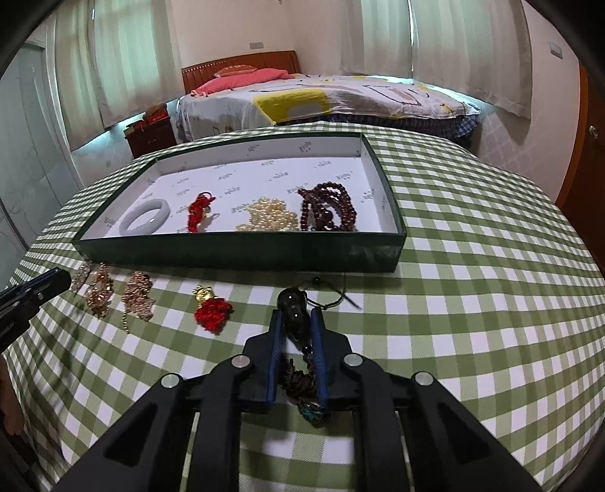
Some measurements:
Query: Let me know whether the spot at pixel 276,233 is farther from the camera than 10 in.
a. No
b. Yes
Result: a
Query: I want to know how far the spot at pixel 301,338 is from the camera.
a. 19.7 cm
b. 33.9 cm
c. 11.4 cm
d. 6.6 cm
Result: c
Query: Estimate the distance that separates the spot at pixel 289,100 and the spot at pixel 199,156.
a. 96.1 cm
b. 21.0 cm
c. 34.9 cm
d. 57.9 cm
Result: c
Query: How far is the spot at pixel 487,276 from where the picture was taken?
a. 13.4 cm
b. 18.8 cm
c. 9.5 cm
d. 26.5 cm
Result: a
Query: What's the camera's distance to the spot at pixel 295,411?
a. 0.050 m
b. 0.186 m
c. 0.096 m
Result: c
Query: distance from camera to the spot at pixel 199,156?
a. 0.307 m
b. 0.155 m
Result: a
